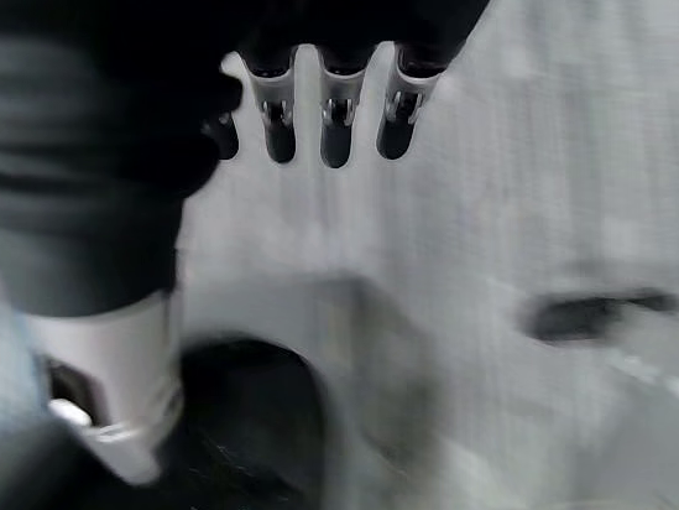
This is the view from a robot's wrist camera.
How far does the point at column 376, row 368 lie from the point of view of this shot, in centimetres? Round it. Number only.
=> 73
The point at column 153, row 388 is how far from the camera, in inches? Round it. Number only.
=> 5
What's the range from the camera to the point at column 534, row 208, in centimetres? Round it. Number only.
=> 63
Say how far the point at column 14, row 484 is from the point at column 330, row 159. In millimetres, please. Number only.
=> 253
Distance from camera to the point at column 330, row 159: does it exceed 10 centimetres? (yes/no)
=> Yes.
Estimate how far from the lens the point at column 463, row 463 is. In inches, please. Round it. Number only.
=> 27
